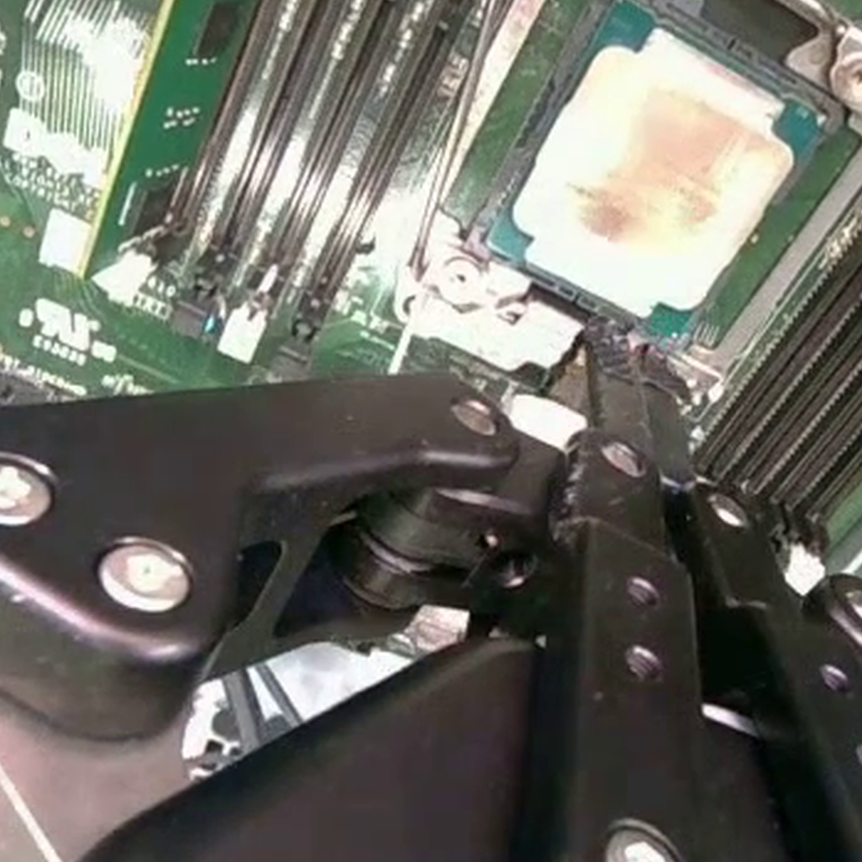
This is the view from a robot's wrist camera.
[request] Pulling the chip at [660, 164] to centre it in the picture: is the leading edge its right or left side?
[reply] left
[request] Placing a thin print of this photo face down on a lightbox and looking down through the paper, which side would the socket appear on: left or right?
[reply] left
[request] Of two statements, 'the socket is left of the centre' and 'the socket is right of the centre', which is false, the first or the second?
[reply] the first
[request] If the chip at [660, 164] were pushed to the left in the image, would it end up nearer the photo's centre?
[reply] yes
